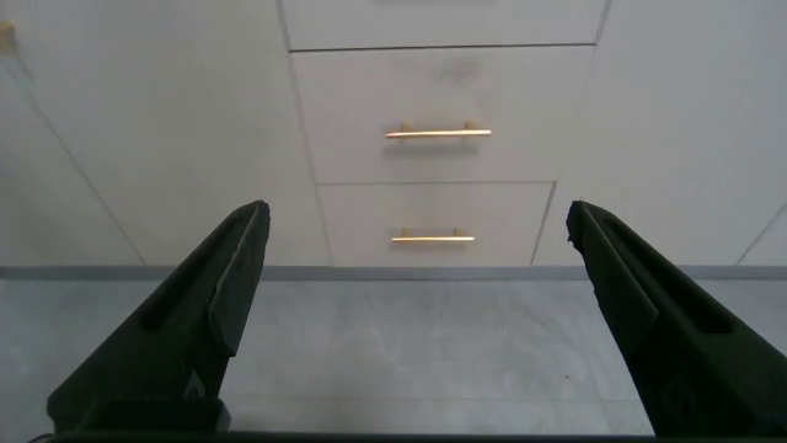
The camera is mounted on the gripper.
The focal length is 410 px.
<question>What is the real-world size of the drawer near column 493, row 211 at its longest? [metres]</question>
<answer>approximately 0.402 m</answer>
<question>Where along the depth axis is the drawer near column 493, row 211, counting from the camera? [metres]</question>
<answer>approximately 0.735 m</answer>
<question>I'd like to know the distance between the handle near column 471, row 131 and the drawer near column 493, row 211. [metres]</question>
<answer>approximately 0.184 m</answer>
